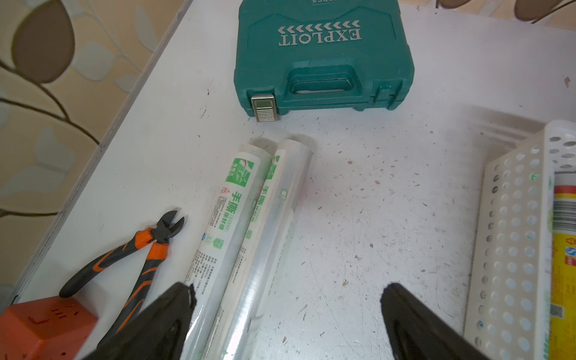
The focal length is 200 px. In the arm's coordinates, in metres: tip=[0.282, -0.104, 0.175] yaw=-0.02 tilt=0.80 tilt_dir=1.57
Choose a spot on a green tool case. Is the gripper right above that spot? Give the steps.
Green tool case: pixel (322, 54)
Going straight down, the gripper lands at: (289, 268)
Gap right in the picture ~ 0.048 m
Gap up in the picture ~ 0.260 m
Picture right, in the arm's axes = (cos(yaw), sin(yaw)) = (cos(-0.02), sin(-0.02)) = (1.000, -0.020)
Picture up, in the arm's axes = (-sin(yaw), cos(yaw)) = (0.020, 1.000)
Move = gap right * picture right + gap up * picture up = 0.048 * (1.000, -0.020) + 0.260 * (0.020, 1.000) = (0.053, 0.259) m
Target = tip + move = (0.282, -0.104) + (0.053, 0.259) = (0.335, 0.155) m
Distance to move = sqrt(0.053**2 + 0.259**2) = 0.264 m
Lined up (within 0.02 m)? 0.264 >= 0.02, so no
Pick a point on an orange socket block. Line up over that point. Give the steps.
Orange socket block: pixel (55, 314)
Going straight down, the gripper lands at: (289, 268)
Gap right in the picture ~ -0.261 m
Gap up in the picture ~ -0.043 m
Picture right, in the arm's axes = (cos(yaw), sin(yaw)) = (cos(-0.02), sin(-0.02)) = (1.000, -0.020)
Picture up, in the arm's axes = (-sin(yaw), cos(yaw)) = (0.020, 1.000)
Move = gap right * picture right + gap up * picture up = -0.261 * (1.000, -0.020) + (-0.043) * (0.020, 1.000) = (-0.262, -0.038) m
Target = tip + move = (0.282, -0.104) + (-0.262, -0.038) = (0.020, -0.142) m
Distance to move = sqrt((-0.262)**2 + (-0.038)**2) = 0.265 m
Lined up before the move (within 0.02 m)? 0.265 >= 0.02, so no
